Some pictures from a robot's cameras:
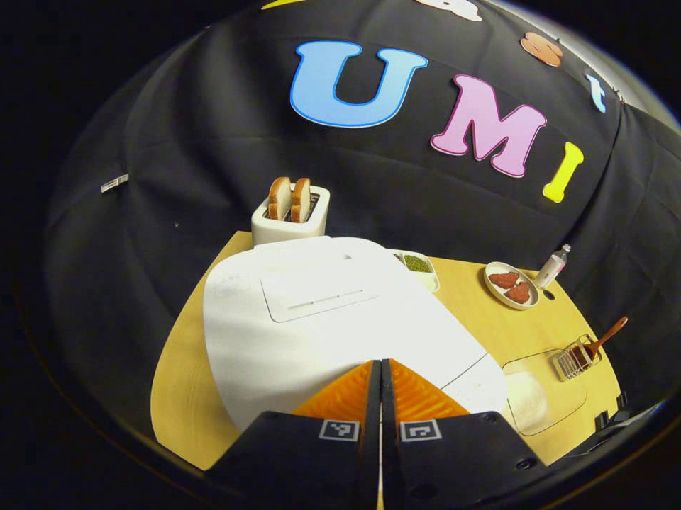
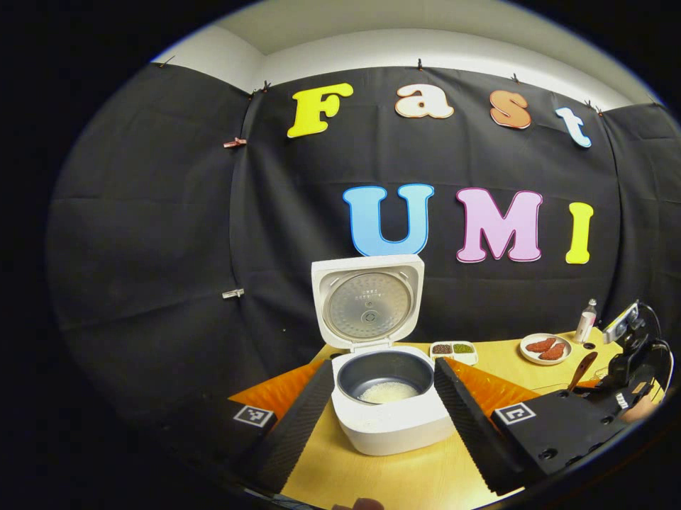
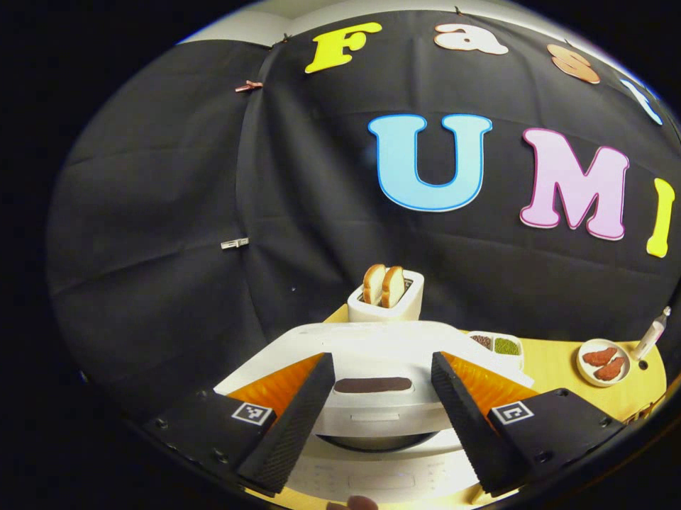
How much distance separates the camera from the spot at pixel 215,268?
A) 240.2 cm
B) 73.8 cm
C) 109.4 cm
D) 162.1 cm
B
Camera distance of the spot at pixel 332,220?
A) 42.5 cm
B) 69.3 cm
B
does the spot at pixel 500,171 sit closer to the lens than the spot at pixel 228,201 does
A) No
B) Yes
B
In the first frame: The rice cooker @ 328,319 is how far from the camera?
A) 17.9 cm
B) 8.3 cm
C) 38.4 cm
A
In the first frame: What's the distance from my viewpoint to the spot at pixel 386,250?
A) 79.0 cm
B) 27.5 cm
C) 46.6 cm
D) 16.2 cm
B
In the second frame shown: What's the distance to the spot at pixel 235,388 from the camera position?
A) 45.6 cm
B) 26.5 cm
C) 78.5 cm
C
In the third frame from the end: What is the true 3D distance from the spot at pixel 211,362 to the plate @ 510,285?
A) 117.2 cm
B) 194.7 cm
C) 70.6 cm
C
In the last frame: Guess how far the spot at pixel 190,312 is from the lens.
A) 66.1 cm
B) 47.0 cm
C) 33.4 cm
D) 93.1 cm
A
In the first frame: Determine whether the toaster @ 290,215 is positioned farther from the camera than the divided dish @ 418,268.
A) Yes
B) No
B
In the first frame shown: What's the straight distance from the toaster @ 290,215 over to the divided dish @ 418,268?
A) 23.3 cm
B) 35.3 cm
B
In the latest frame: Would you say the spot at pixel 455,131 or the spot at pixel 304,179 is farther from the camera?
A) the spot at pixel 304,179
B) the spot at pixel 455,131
A
